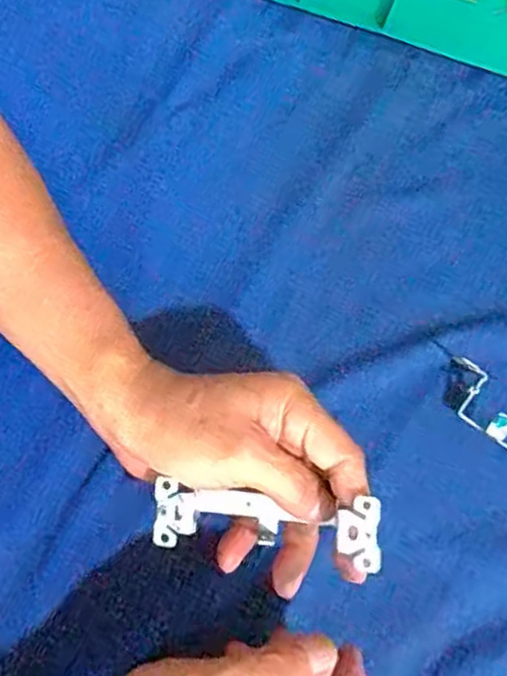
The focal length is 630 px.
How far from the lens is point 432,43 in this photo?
48.8 cm

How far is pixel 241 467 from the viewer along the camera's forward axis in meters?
0.301

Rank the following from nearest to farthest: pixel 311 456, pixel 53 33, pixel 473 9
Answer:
pixel 311 456, pixel 473 9, pixel 53 33

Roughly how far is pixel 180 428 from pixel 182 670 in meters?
0.100

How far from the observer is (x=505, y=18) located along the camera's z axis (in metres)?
0.455

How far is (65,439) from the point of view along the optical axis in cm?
39.0

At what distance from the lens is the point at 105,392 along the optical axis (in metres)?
0.322

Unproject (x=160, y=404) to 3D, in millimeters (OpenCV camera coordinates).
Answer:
(-47, 32, 313)

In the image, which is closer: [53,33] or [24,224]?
[24,224]

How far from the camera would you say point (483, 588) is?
390 mm

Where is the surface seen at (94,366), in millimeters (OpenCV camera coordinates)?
(-84, 14, 327)

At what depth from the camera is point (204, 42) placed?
0.519 m

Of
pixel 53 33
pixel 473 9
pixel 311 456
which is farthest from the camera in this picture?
pixel 53 33

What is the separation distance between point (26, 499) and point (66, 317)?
123 millimetres

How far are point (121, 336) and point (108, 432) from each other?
0.166 ft

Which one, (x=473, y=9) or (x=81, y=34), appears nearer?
(x=473, y=9)

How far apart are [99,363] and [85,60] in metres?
0.330

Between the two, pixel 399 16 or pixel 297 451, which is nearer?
pixel 297 451

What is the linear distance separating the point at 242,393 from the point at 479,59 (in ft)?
1.140

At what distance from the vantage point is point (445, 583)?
15.47 inches

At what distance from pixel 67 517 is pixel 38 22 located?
1.375 ft

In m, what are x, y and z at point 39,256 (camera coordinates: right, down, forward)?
(-0.121, -0.046, 0.341)

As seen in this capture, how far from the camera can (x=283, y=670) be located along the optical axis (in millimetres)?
292
